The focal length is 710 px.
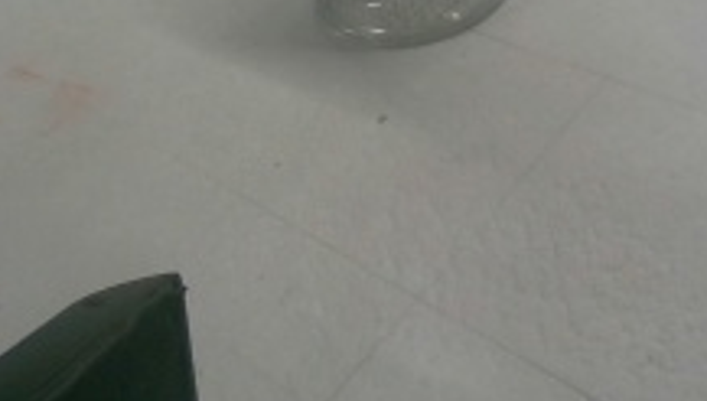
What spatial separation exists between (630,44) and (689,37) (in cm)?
1.8

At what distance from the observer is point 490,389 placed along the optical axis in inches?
5.97

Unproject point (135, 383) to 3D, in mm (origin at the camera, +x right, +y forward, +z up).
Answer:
(-23, 79, -19)

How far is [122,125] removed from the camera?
24.8 centimetres

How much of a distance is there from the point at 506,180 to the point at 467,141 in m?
0.020

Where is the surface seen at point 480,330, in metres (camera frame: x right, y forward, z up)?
(0.030, 0.162, -0.030)

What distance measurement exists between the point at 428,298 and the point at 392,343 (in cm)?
1.4

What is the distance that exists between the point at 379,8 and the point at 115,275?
0.118 meters

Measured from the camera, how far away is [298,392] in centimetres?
16.5

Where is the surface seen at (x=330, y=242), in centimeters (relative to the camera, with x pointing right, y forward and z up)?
(-0.5, 19.2, -1.1)

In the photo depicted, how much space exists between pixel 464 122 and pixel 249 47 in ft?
0.297

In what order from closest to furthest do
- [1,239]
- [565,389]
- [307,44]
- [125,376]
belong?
[125,376] → [565,389] → [1,239] → [307,44]

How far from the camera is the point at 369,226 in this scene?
192 mm

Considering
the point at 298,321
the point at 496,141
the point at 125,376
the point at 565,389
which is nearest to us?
the point at 125,376

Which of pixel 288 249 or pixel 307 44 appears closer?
pixel 288 249

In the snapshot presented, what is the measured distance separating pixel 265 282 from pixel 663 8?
0.151 metres

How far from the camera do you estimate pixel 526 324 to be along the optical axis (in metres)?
0.159

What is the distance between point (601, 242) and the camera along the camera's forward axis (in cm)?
16.8

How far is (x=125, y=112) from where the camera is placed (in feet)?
0.830

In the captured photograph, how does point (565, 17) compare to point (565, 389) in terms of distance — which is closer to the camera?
point (565, 389)

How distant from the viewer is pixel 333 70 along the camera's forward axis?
0.788 ft

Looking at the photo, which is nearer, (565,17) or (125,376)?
(125,376)

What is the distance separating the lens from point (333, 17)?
0.817 ft
